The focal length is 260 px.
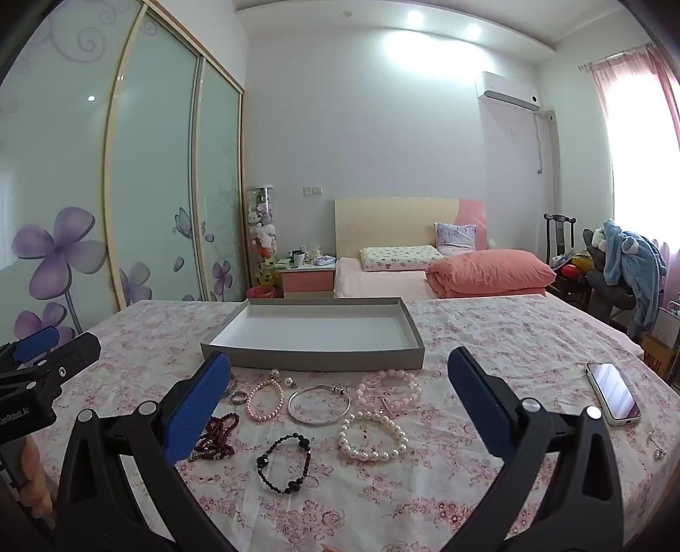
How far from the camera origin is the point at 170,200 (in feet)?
4.173

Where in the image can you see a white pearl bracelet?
(373, 436)

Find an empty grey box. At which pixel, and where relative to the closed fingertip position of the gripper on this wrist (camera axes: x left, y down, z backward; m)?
(315,356), offset (0.034, 0.070, -0.207)

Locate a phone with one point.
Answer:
(612, 397)

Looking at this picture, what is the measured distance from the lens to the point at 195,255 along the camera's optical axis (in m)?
1.587

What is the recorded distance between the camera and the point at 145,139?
95.1cm

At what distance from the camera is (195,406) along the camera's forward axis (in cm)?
7.2

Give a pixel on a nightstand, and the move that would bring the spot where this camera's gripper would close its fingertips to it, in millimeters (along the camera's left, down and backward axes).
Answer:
(308, 278), offset (258, -12, -2050)

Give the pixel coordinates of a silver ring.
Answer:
(238, 397)

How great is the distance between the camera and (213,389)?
0.286ft

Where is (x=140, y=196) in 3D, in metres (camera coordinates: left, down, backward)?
(1.009, -0.401, -1.004)

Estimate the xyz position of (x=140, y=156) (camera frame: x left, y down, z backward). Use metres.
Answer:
(1.020, -0.613, -0.952)

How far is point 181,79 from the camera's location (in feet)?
3.632

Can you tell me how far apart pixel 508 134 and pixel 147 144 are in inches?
126.50

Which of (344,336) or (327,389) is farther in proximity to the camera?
(344,336)

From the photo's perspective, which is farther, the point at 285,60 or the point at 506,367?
the point at 285,60

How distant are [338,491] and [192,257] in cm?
171.9

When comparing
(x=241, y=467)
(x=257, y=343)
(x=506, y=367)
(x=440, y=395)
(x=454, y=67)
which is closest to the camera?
(x=241, y=467)

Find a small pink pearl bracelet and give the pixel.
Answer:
[264,399]

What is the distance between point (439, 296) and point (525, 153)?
7.384 feet

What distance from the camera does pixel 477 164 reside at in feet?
7.363

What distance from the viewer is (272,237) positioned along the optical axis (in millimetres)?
2303

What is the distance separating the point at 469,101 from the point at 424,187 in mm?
1170
